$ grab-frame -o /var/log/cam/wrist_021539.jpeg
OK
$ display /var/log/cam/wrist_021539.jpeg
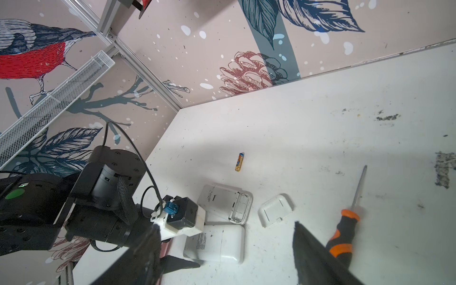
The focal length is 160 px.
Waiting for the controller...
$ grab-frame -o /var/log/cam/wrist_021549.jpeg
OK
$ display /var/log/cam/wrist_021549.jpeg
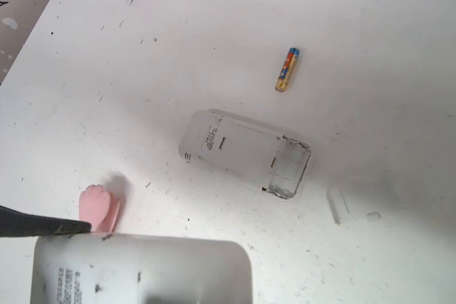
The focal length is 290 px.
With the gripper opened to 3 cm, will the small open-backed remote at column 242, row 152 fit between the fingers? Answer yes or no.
no
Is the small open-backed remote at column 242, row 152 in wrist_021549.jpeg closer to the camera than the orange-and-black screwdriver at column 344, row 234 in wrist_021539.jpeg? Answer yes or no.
no
